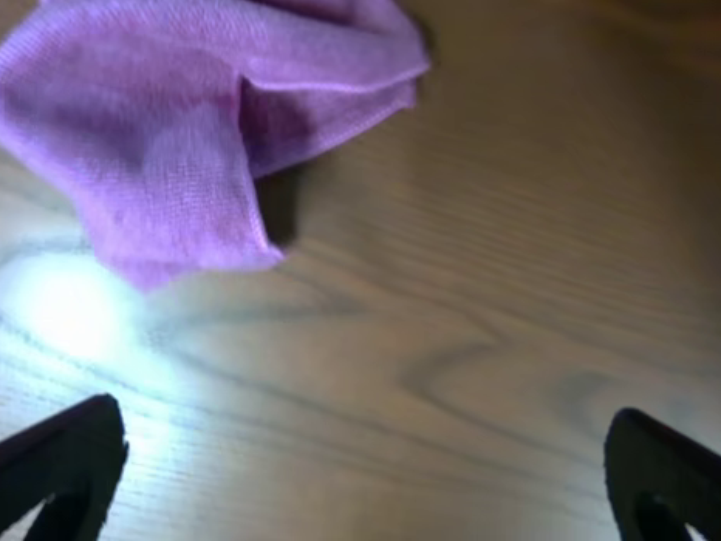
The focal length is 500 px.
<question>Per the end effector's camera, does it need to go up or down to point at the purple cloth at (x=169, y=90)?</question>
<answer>up</answer>
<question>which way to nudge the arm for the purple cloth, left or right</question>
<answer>left</answer>
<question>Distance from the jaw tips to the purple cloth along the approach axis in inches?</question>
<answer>~6.6 inches</answer>
